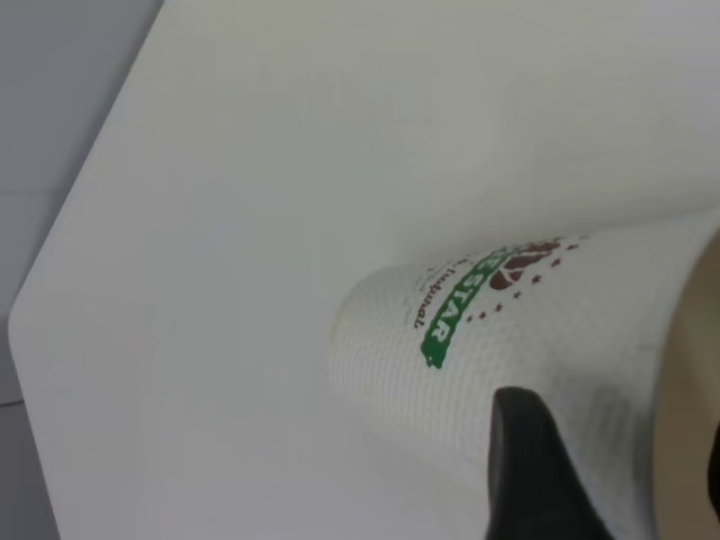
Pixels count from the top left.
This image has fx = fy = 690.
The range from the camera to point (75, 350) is 55 centimetres.
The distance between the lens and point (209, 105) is 38 centimetres.
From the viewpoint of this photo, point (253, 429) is 38 centimetres away.
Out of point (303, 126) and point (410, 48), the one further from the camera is point (303, 126).
